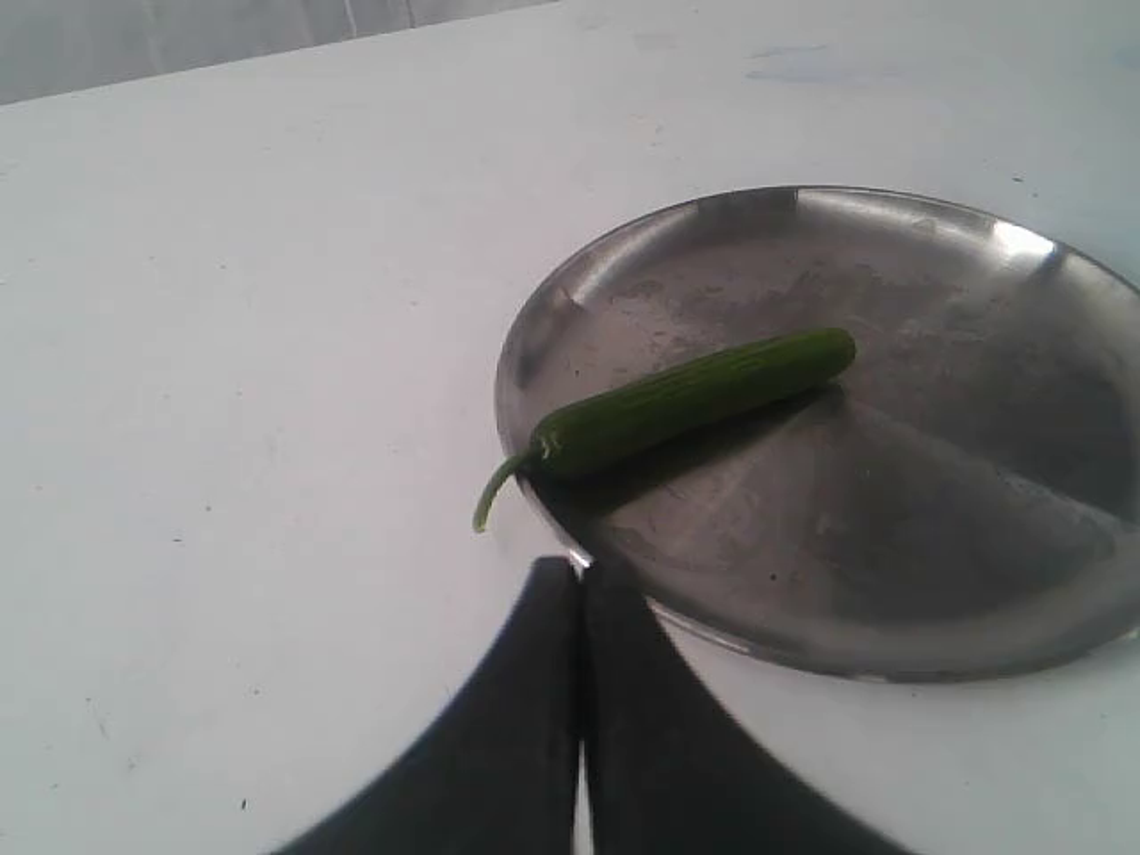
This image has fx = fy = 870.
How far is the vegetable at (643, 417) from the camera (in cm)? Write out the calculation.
Actual size ≈ 14.6 cm
Edges: (489, 482), (847, 332)
Size in pixels = √((847 - 489)² + (482 - 332)²) = 388 px
Distance = focal length · actual size / size in pixels = 870 · 14.6 / 388 = 32.7 cm
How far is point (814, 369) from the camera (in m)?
0.33
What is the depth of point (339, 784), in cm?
23.3
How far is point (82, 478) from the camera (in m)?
0.33
